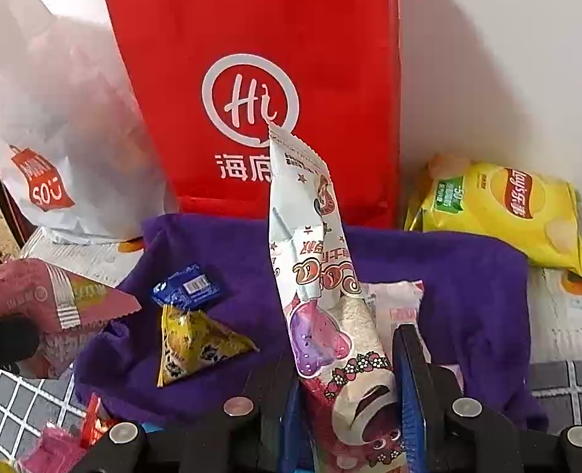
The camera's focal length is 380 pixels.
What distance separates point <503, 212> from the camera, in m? It's roughly 0.315 metres from the lens.
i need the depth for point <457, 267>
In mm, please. 302 millimetres, roughly.
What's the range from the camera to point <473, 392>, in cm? Looks like 23.0 centimetres.
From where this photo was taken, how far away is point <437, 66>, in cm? Maybe 32.5 centimetres.
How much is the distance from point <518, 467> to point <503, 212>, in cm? About 31.4 centimetres.
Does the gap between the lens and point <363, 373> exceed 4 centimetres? yes
